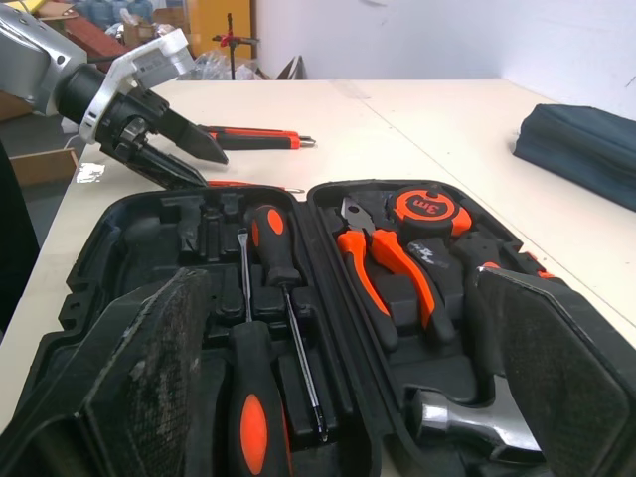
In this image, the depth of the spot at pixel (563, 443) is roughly 0.067m.
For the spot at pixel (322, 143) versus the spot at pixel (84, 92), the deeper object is the spot at pixel (322, 143).
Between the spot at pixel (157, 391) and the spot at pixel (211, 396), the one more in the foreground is the spot at pixel (157, 391).
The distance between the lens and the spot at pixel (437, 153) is 0.483m.
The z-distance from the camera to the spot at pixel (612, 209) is 0.399m.
